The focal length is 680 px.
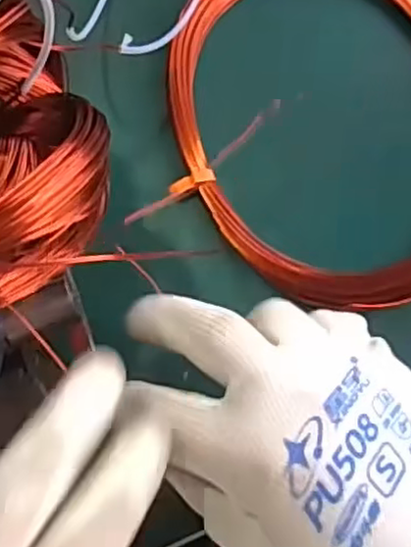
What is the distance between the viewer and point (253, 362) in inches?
9.07

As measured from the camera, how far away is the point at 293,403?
225 millimetres

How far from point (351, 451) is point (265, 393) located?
1.27 inches

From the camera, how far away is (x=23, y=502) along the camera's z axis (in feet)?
0.630

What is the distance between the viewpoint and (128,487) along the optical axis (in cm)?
20.2

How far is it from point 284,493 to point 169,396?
0.051m

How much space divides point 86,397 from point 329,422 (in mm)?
77

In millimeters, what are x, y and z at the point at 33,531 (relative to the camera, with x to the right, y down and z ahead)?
(-46, 69, 194)

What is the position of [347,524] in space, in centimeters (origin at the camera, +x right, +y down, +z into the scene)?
(4.3, 7.6, 21.2)

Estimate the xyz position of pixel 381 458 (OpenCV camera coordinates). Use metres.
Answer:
(0.056, 0.058, 0.221)

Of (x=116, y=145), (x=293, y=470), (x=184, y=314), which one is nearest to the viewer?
(x=293, y=470)

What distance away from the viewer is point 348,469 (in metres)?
0.217

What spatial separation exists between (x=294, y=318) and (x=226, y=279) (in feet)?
0.271

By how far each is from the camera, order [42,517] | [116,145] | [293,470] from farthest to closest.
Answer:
[116,145], [293,470], [42,517]

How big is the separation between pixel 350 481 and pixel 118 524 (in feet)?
0.233

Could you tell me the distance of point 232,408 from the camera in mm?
230

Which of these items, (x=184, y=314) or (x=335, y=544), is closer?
(x=335, y=544)

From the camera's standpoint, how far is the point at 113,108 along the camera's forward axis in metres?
0.359

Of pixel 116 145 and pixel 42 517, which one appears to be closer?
pixel 42 517

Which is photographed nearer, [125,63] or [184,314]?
[184,314]

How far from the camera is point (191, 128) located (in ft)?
1.143

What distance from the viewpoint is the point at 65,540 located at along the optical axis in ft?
0.642

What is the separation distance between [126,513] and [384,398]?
93 mm
